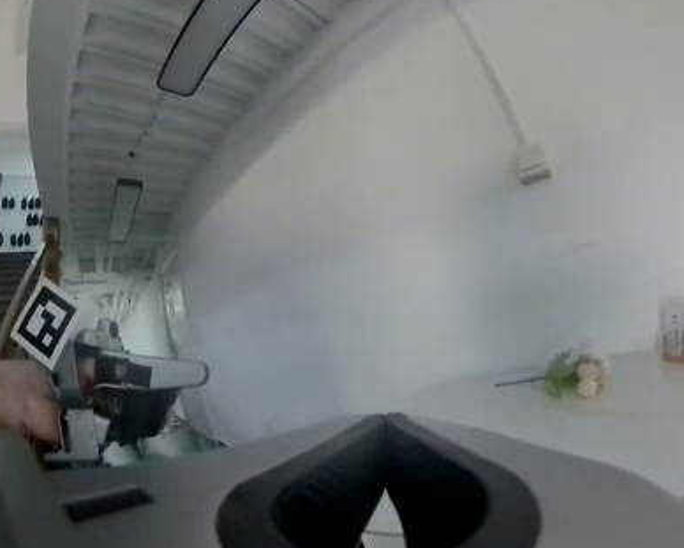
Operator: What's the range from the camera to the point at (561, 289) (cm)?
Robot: From the viewpoint of this photo, the point at (561, 289) is 58.4 cm away.
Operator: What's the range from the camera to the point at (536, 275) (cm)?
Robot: From the viewpoint of this photo, the point at (536, 275) is 63.1 cm away.
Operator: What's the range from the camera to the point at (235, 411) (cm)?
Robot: From the viewpoint of this photo, the point at (235, 411) is 196.9 cm away.
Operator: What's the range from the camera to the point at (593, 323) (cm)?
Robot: From the viewpoint of this photo, the point at (593, 323) is 52.3 cm away.
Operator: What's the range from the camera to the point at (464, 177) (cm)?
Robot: From the viewpoint of this photo, the point at (464, 177) is 76.8 cm away.
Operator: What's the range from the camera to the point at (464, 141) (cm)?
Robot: From the viewpoint of this photo, the point at (464, 141) is 76.1 cm away.
